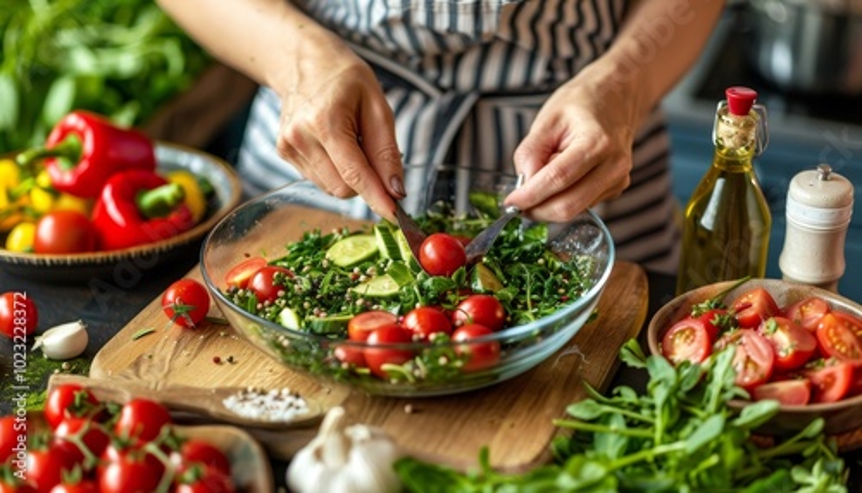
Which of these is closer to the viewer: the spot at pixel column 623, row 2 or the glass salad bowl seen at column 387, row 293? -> the glass salad bowl seen at column 387, row 293
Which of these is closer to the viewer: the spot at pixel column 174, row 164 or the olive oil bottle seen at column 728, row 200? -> the olive oil bottle seen at column 728, row 200
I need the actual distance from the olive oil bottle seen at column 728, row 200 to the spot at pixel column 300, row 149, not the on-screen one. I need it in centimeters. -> approximately 33.3 centimeters
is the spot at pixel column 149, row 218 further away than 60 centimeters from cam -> yep
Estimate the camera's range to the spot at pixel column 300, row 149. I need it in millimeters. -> approximately 1377 millimeters
